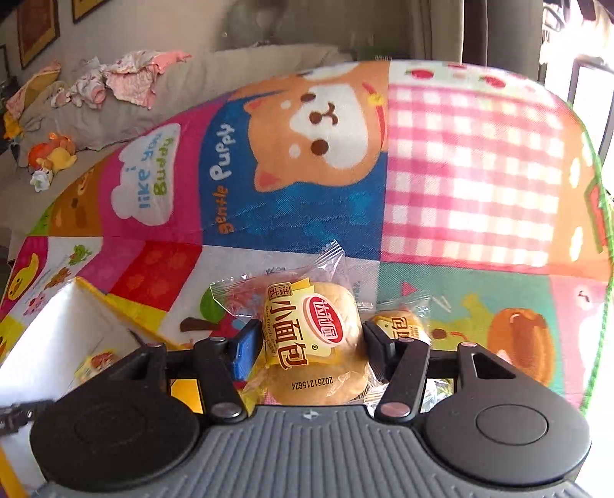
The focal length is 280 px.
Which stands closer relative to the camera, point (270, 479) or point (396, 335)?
point (270, 479)

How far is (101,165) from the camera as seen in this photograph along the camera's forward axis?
0.351m

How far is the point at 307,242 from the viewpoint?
11.43 inches

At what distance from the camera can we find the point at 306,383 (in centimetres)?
11.2

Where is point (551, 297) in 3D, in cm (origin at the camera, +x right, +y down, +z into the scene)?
(25.4, 4.0, 22.2)

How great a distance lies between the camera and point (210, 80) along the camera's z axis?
779 mm

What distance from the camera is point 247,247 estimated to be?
1.011ft

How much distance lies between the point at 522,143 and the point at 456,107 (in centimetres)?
7.7

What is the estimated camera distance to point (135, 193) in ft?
1.055

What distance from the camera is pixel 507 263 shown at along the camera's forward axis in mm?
251

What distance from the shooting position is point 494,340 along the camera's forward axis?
8.40 inches

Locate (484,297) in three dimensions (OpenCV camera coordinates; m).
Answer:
(0.168, 0.038, 0.240)

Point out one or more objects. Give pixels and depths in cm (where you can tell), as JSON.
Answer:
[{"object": "wrapped small bread packet", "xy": [315, 337], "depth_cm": 11.6}, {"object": "plush toy", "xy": [54, 155]}, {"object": "patchwork mat", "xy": [461, 172], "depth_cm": 23.4}, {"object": "grey sofa", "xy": [192, 84], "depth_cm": 79.7}, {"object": "box", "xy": [58, 326]}]

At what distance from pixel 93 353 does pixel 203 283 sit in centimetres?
14.0

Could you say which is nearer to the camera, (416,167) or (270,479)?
(270,479)

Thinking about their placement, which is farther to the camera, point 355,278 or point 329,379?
point 355,278

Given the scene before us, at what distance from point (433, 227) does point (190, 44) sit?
116.5 centimetres

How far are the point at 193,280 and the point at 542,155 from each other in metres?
0.392
